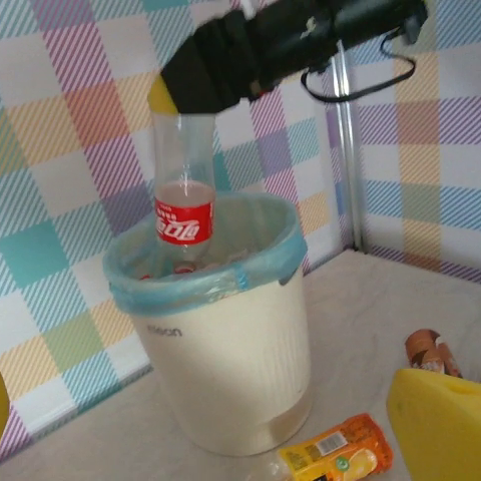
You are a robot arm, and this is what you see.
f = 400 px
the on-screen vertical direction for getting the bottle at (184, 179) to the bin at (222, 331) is down
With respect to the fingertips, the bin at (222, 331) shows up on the right side of the frame.
